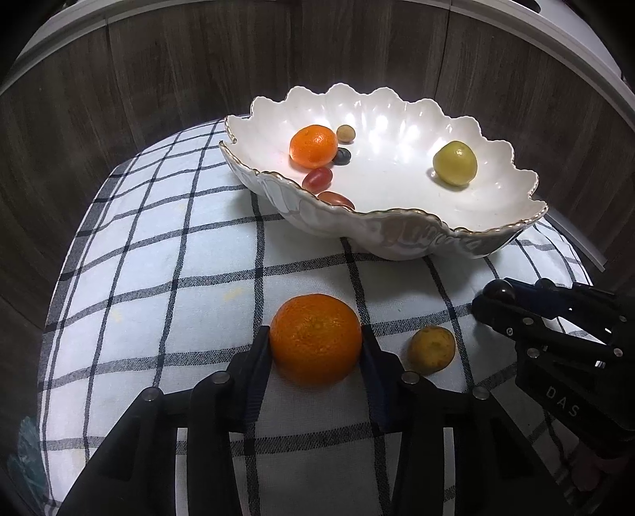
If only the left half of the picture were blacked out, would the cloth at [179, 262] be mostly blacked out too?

yes

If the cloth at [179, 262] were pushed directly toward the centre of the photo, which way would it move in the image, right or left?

right

